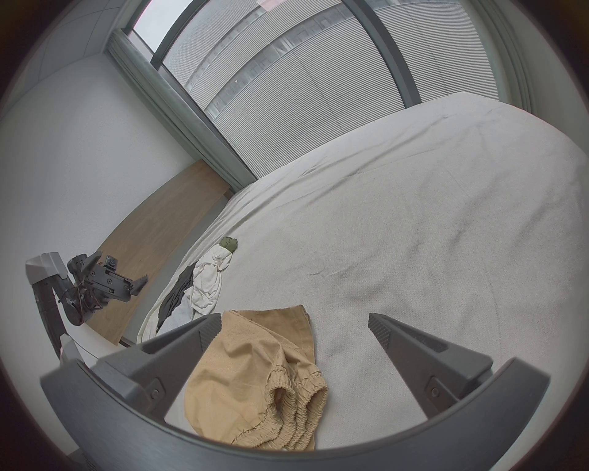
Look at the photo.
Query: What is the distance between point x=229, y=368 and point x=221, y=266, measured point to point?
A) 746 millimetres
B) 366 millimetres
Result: B)
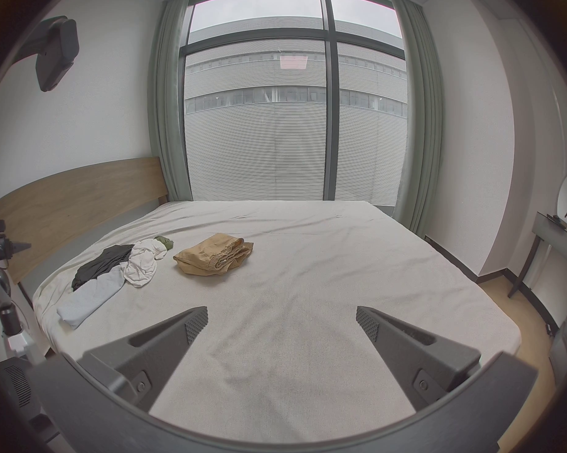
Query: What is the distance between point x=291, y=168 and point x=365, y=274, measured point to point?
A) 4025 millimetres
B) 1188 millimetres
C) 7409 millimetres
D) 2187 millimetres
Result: B)
